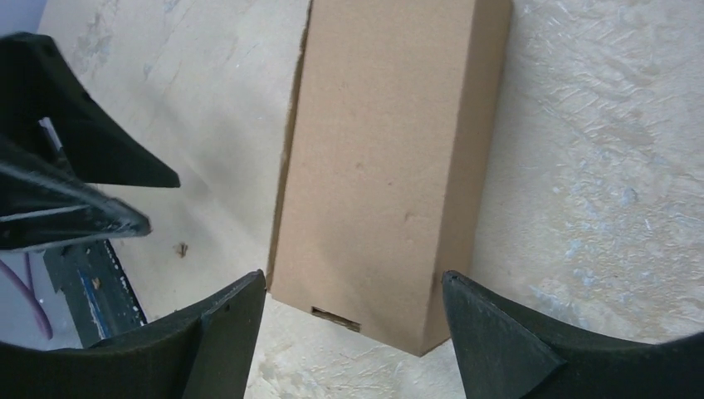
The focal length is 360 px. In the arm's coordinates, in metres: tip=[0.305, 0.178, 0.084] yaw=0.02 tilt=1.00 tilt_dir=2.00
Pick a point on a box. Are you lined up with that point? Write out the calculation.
Box: at (397, 89)
Where the gripper would land if it went straight down: (376, 264)
Error right in the image: about 0.012 m
Error up in the image: about 0.080 m
Image right, in the arm's axes = (cos(yaw), sin(yaw)) = (cos(0.02), sin(0.02)) = (1.000, 0.020)
Image up, in the arm's axes = (-sin(yaw), cos(yaw)) = (-0.020, 1.000)
Move = error right * image right + error up * image up = 0.012 * (1.000, 0.020) + 0.080 * (-0.020, 1.000) = (0.010, 0.080) m
New position = tip + move = (0.305, 0.178) + (0.010, 0.080) = (0.315, 0.258) m
Length of the move = sqrt(0.010^2 + 0.080^2) = 0.081 m
Lined up (within 0.02 m)? 0.081 >= 0.02, so no
